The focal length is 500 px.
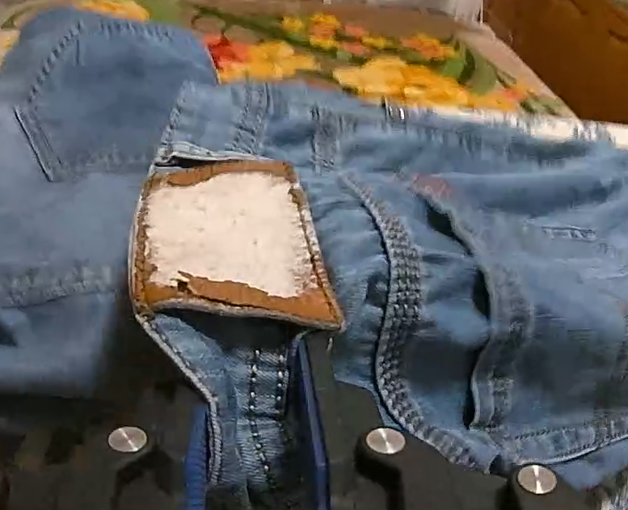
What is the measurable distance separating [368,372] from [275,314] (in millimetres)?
38

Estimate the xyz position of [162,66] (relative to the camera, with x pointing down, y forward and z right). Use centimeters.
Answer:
(-11.4, 27.6, -9.0)

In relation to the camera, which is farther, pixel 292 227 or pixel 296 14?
pixel 296 14

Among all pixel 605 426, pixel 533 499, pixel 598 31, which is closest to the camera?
pixel 533 499

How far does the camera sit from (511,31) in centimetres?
193.6

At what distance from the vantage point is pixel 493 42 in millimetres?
1407

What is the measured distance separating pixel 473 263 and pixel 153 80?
210 mm

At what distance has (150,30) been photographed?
29.8 cm

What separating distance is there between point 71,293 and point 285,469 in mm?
100

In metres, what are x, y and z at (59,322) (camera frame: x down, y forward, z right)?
(0.024, 0.152, -0.085)

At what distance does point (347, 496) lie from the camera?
69 mm

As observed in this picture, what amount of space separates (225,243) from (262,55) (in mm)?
1019

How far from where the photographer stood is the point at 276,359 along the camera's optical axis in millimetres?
112

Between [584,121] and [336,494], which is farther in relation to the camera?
[584,121]

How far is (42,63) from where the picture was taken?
256 mm

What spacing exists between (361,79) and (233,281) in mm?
996

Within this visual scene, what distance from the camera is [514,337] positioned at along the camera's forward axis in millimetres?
154

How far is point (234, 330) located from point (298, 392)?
0.022m

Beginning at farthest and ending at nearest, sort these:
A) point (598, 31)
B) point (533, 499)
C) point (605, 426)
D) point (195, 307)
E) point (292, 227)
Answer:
point (598, 31), point (605, 426), point (292, 227), point (195, 307), point (533, 499)

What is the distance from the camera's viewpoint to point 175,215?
132mm

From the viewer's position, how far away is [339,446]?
78 mm

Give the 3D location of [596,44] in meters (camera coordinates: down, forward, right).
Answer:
(-0.727, 1.478, 1.039)

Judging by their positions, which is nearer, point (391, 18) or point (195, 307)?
point (195, 307)
